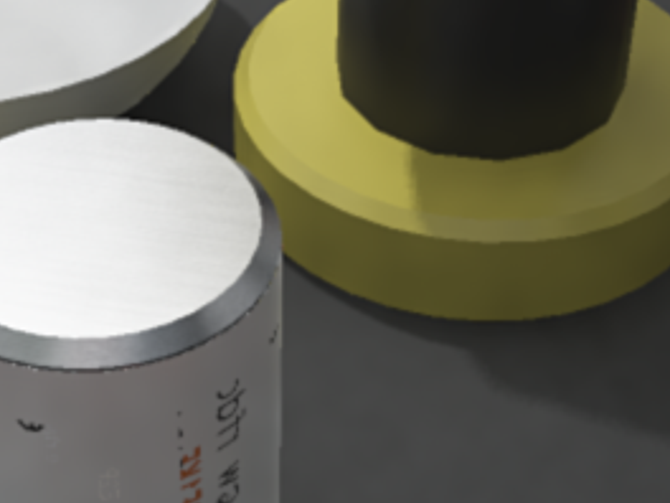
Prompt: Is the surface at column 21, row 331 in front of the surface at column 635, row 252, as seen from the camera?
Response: Yes.

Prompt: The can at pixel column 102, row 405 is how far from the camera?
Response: 0.358 meters.

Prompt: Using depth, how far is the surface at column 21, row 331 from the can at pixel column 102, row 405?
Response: 0.020 meters.

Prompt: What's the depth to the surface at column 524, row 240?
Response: 0.498 meters.

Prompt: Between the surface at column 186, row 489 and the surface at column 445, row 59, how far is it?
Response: 0.162 meters.

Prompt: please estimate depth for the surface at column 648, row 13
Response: 0.571 meters.

